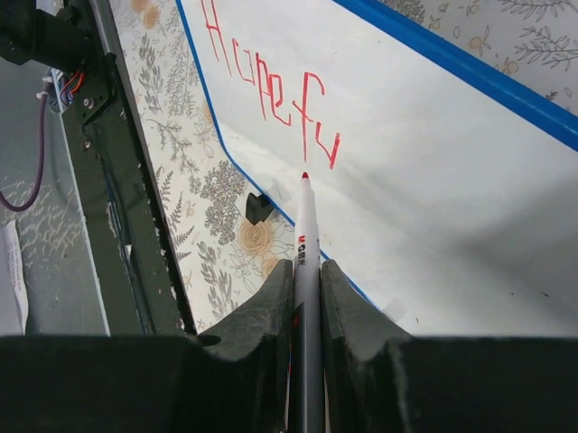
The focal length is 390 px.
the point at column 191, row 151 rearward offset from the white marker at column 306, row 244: 29 centimetres
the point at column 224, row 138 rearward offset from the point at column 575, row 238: 23 centimetres
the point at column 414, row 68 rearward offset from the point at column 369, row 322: 4 centimetres
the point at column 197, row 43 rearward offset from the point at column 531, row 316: 12 centimetres
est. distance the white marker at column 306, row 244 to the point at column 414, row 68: 7 centimetres
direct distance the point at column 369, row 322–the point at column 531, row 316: 10 centimetres
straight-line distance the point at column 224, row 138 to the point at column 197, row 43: 9 centimetres
